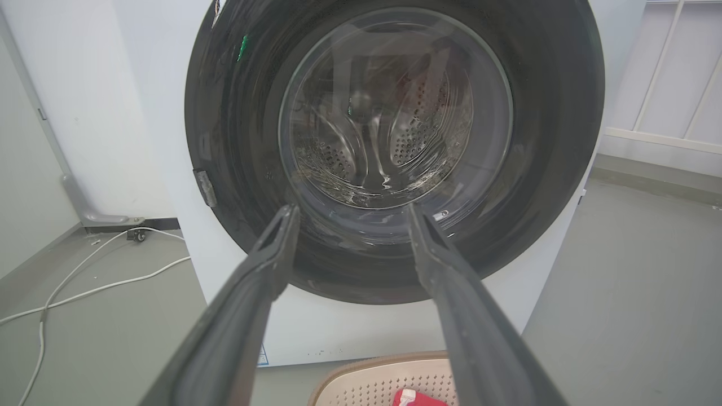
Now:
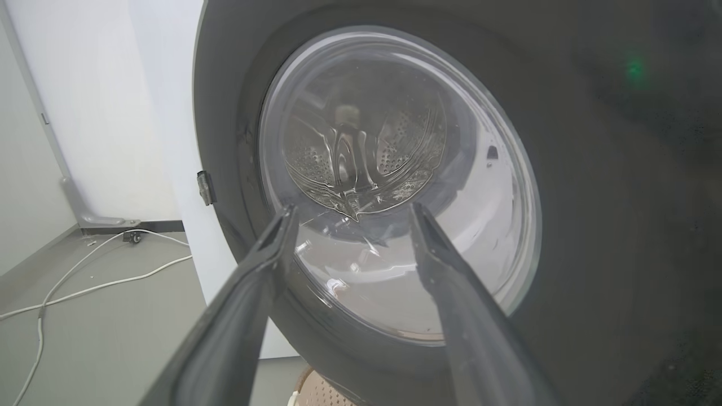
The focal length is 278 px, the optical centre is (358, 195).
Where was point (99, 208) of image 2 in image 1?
[102, 206]
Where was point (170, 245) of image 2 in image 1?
[175, 243]
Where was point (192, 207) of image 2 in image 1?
[189, 204]
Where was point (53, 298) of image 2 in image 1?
[55, 300]
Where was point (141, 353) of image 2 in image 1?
[145, 359]
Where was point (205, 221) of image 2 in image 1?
[206, 222]
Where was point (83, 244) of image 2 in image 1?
[87, 243]
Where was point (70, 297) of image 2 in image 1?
[73, 299]
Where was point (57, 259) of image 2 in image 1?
[61, 259]
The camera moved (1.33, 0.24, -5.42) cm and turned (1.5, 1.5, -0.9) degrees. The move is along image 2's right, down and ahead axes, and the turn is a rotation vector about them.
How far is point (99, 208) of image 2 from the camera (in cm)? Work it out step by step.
Match in image 1: (102, 206)
Lens distortion: too large to triangulate
Estimated depth ~ 101.0 cm
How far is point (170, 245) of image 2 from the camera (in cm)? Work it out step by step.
Match in image 1: (175, 243)
Lens distortion: small
Corrected for the turn = (175, 243) rotated by (-1.5, -1.5, 0.9) degrees = (163, 248)
Parallax in x = 163 - 170 = -7 px, too small to triangulate
Estimated depth ~ 101.6 cm
